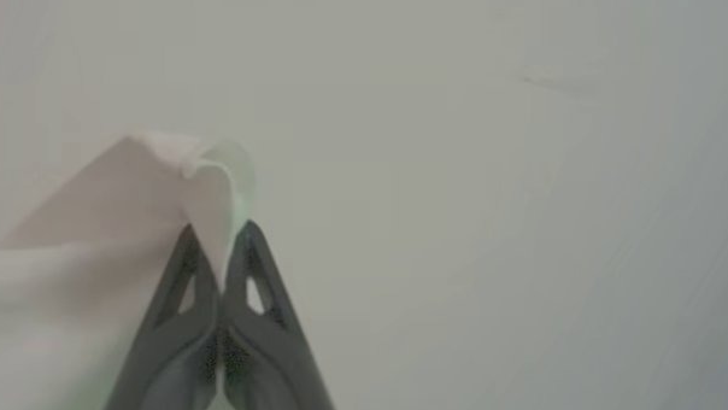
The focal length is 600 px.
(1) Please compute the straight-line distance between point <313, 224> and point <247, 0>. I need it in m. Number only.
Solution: 0.159
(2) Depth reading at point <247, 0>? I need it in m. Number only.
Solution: 0.329
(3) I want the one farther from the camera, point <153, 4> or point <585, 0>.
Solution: point <585, 0>
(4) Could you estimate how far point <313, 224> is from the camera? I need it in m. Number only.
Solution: 0.415
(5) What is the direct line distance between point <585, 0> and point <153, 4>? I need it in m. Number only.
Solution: 0.251
